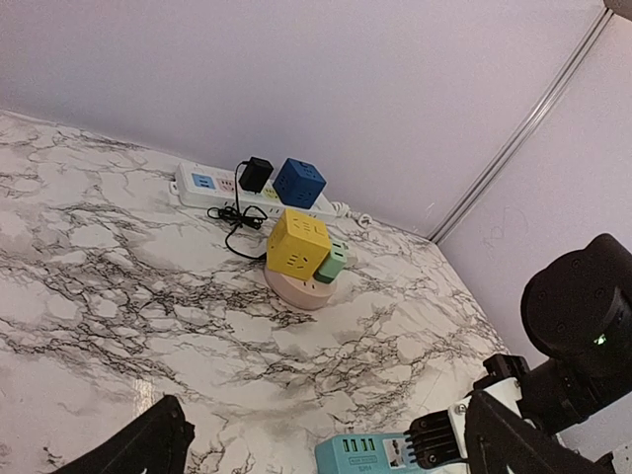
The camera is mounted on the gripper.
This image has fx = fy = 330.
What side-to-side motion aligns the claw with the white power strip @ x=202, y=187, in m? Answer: 0.175 to the left
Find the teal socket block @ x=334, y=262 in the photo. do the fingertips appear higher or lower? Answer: lower
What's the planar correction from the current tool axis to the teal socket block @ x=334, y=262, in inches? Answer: 0.5 to the right, 4.3 down
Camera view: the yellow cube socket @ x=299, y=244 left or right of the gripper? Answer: left
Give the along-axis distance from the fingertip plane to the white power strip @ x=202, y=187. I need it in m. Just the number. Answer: 0.387
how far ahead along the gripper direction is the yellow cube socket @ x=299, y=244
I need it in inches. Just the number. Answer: 11.5
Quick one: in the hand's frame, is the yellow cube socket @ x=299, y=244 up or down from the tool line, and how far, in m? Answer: 0.076 down
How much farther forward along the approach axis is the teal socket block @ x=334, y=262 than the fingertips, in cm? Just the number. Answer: 31.3
